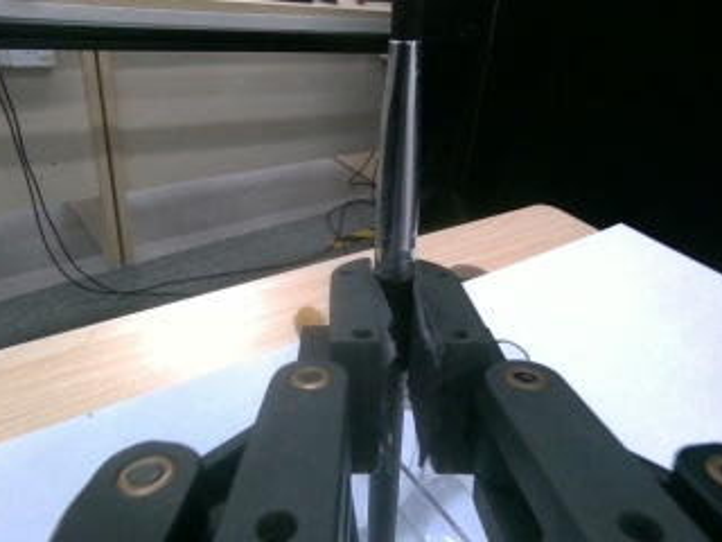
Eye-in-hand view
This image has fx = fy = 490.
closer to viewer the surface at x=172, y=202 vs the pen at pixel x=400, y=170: The pen at pixel x=400, y=170.
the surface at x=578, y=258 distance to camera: 52 cm.
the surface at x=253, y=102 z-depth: 150 cm.
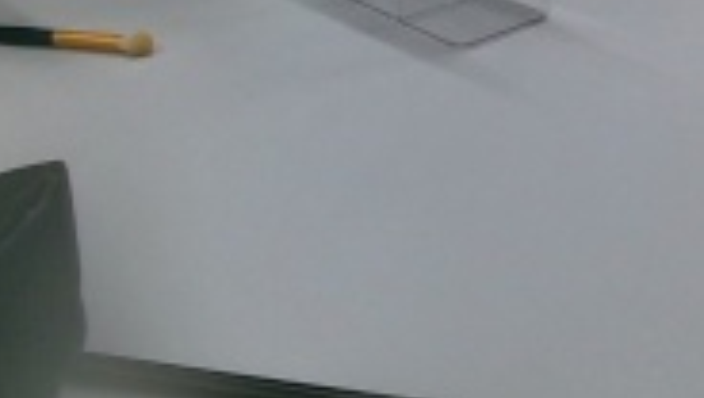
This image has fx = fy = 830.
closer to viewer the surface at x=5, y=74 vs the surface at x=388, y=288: The surface at x=388, y=288.
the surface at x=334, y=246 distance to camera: 25 cm.
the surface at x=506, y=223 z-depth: 25 cm.
